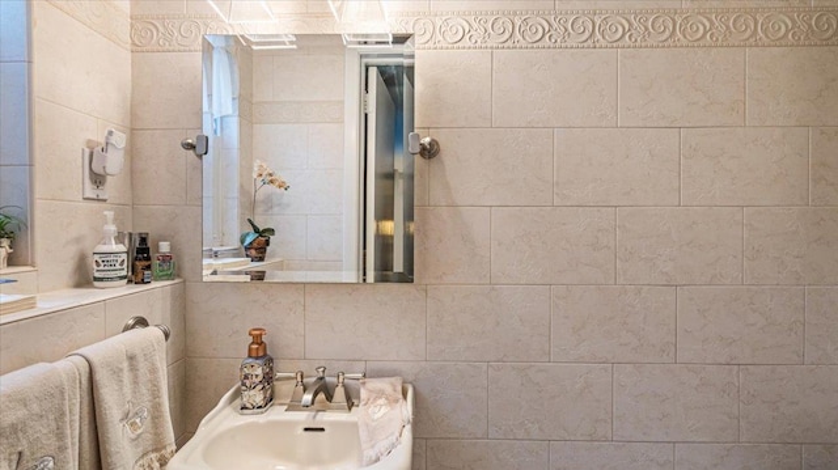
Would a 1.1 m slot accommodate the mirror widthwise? Yes.
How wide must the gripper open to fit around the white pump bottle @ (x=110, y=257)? 0.08 m.
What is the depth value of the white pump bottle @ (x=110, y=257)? 1.32 m.
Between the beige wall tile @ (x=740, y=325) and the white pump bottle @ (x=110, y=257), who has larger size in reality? The beige wall tile.
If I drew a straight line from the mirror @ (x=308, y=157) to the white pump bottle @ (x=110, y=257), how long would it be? 0.54 m.
